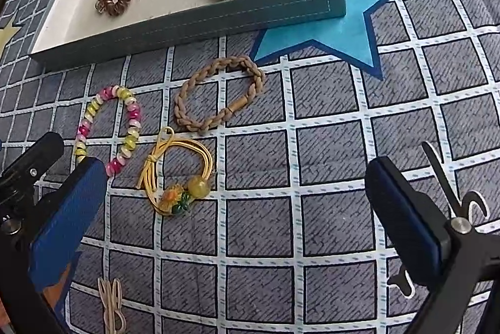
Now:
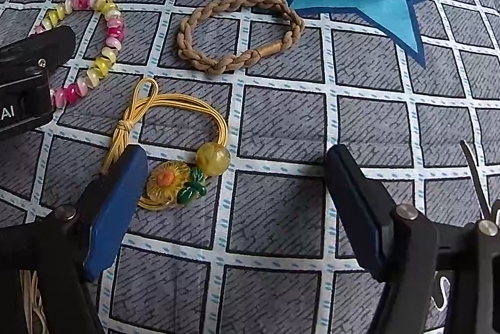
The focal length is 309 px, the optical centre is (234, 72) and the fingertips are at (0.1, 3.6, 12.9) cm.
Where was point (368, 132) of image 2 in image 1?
[324, 154]
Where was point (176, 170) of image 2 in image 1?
[175, 192]
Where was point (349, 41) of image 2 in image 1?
[306, 76]
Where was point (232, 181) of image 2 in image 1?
[224, 207]
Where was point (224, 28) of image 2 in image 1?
[207, 91]
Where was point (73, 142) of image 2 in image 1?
[123, 198]
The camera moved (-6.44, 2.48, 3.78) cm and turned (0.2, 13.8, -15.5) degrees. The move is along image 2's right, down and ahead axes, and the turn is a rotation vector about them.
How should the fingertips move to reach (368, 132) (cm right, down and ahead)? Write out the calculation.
Same point in image 1: (324, 154)
Lens distortion: large, but it has little effect on this depth
Corrected for the turn = (324, 154) rotated by (-0.2, -13.8, 15.5) degrees = (224, 163)
Disparity in x = 224 - 368 = -144 px
Pixels from centre = 224 - 234 = -10 px
Depth = (focal length * move right - pixels from centre * move ahead) / disparity = (309 * (-6.44) - (-10) * 3.78) / (-144) = (-1989.96 - (-37.8)) / (-144) = -1952.16 / (-144) = 13.6 cm
Right of the camera ≈ 6.4 cm
Down from the camera ≈ 2.8 cm
From the fingertips = (right, down, depth) - fingertips = (6.4, 2.8, 13.6) - (0.1, 3.6, 12.9) = (6.3, -0.8, 0.7) cm
Between the fingers? no
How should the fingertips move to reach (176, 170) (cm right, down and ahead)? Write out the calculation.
Same point in image 1: (175, 192)
Lens distortion: small
Corrected for the turn = (175, 192) rotated by (-0.2, -13.8, 15.5) degrees = (59, 172)
Disparity in x = 59 - 176 = -117 px
Pixels from centre = 59 - 234 = -175 px
Depth = (focal length * move right - pixels from centre * move ahead) / disparity = (309 * (-6.44) - (-175) * 3.78) / (-117) = (-1989.96 - (-661.5)) / (-117) = -1328.46 / (-117) = 11.4 cm
Right of the camera ≈ -2.3 cm
Down from the camera ≈ 3.8 cm
From the fingertips = (right, down, depth) - fingertips = (-2.3, 3.8, 11.4) - (0.1, 3.6, 12.9) = (-2.4, 0.2, -1.5) cm
Between the fingers? maybe
